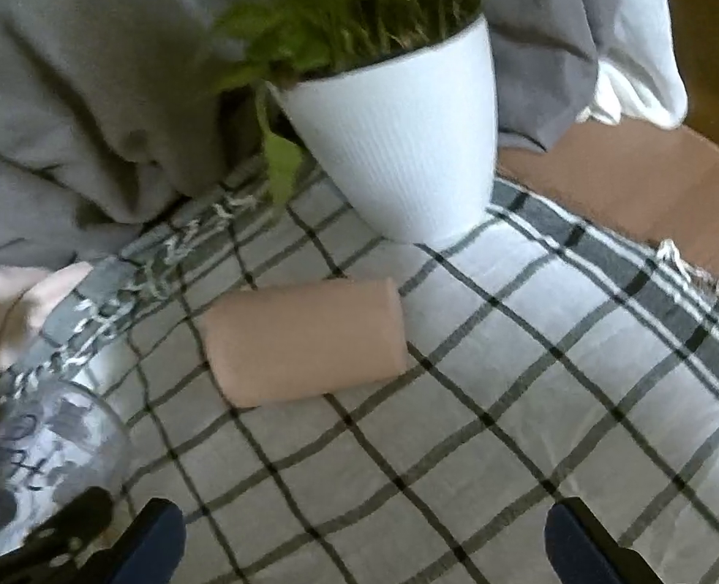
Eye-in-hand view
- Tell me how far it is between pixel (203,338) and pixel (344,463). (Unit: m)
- 0.165 m
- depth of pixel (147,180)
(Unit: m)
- 0.388 m
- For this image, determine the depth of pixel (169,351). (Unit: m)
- 0.350 m
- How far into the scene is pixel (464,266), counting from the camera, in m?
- 0.302 m
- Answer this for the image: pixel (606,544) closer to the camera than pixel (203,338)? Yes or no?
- Yes
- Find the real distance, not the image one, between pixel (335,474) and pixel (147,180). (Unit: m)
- 0.320 m
